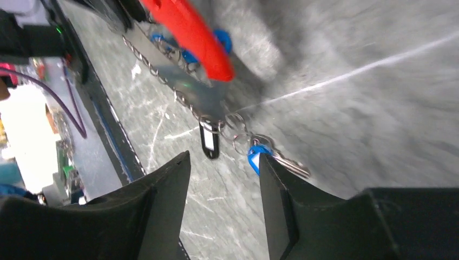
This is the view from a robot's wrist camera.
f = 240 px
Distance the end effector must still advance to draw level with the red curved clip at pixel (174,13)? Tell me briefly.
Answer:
Roughly 5.1 centimetres ahead of the tips.
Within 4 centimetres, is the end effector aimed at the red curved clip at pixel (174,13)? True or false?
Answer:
false
